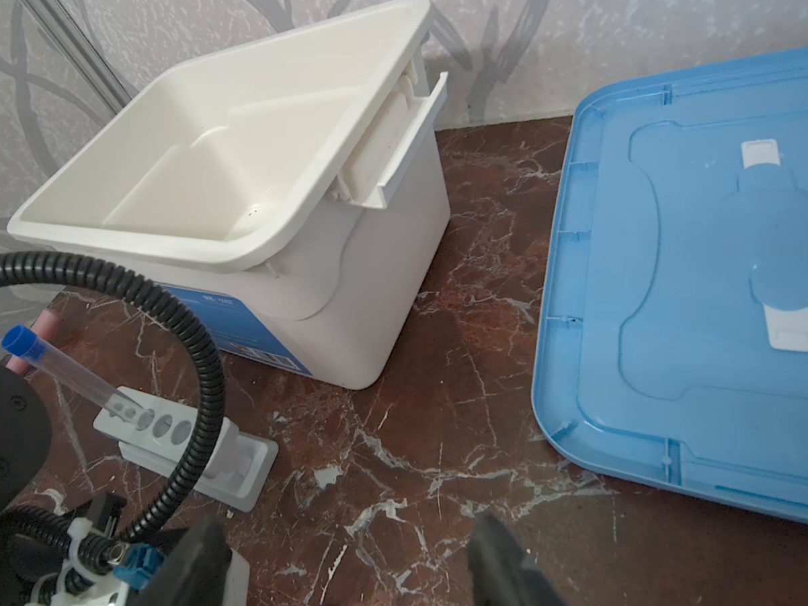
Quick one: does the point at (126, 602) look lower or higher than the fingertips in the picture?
Lower
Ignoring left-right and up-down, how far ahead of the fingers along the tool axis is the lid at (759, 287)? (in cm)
17.1 centimetres
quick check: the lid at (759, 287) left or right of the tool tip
Right
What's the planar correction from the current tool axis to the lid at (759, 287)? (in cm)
Right: 24.9 centimetres, down: 3.9 centimetres
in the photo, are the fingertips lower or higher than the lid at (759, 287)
Lower
